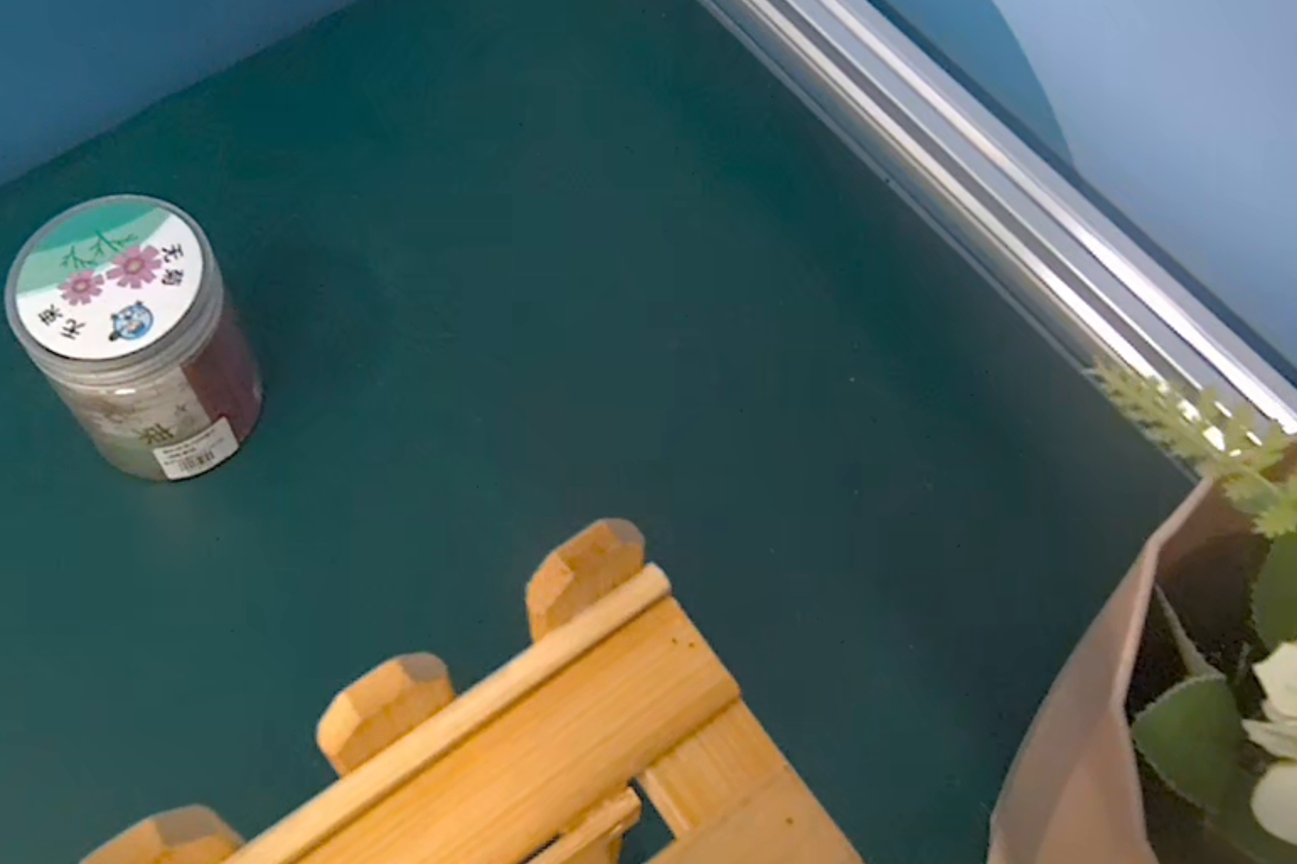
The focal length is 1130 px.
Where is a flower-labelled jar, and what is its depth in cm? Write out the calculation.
Location: (122, 320)
Edges: (51, 383), (225, 296)
Apparent span = √((225 - 51)² + (383 - 296)²) = 195 px
True span ≈ 7.6 cm
Distance = focal length × true span / apparent span = 1130 × 7.6 / 195 = 44.0 cm
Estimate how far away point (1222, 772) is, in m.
0.273
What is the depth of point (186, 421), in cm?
48.9
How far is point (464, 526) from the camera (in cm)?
50.9
